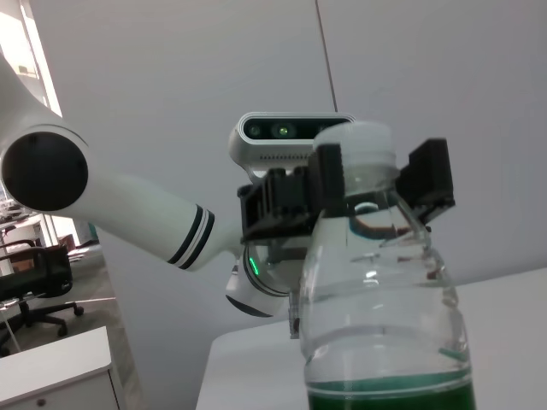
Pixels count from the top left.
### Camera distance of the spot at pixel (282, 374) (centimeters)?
I'd estimate 65 cm.

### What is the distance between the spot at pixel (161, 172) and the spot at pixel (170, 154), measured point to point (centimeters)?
I'd say 3 cm.

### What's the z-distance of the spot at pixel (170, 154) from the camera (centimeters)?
77 cm from the camera.

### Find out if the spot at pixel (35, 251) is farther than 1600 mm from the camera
Yes.

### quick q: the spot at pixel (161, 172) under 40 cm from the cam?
No.

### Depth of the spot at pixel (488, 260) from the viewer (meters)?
The depth is 0.83 m.

